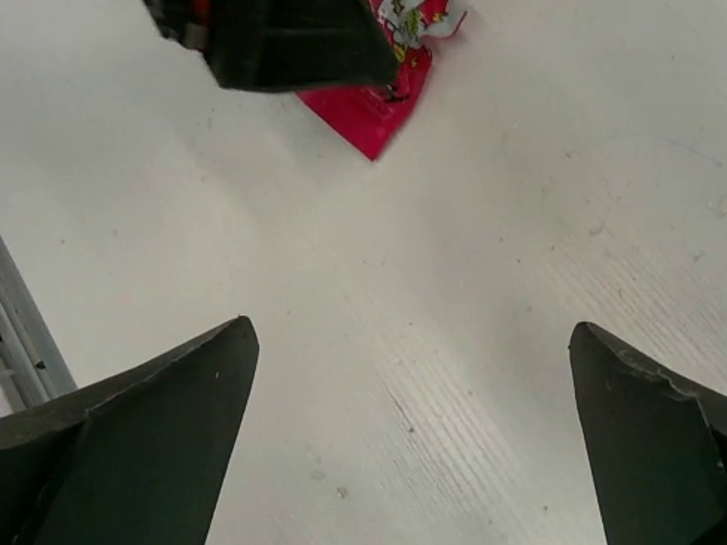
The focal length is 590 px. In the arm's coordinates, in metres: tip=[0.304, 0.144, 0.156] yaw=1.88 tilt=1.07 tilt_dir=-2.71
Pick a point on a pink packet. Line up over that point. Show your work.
Pink packet: pixel (414, 8)
Where the gripper would land: (486, 352)
Gap right in the picture: about -0.030 m
Gap up in the picture: about 0.169 m
Picture right, in the arm's axes = (cos(yaw), sin(yaw)) = (cos(1.88), sin(1.88)) = (-0.304, 0.953)
Picture up, in the arm's axes = (-sin(yaw), cos(yaw)) = (-0.953, -0.304)
Move = gap right * picture right + gap up * picture up = -0.030 * (-0.304, 0.953) + 0.169 * (-0.953, -0.304) = (-0.152, -0.080) m
Goal = tip + move = (0.304, 0.144) + (-0.152, -0.080) = (0.152, 0.064) m
Distance to move = sqrt((-0.152)^2 + (-0.080)^2) = 0.172 m
Already lined up (within 0.02 m)? 0.172 >= 0.02, so no
